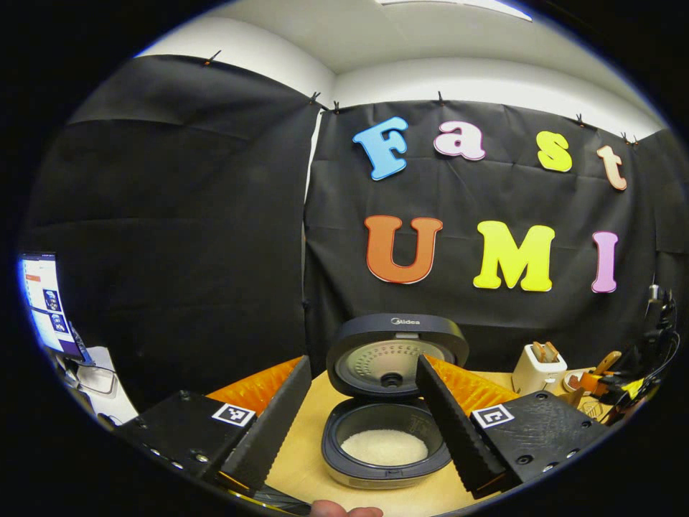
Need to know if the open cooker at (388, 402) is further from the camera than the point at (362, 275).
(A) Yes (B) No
(B) No
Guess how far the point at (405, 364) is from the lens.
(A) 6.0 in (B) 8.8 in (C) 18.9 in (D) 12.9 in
(D) 12.9 in
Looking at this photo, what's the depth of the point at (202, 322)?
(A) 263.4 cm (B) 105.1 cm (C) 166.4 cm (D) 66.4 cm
(D) 66.4 cm
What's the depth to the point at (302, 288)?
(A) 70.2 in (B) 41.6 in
(B) 41.6 in
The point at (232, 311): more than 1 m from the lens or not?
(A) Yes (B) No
(B) No
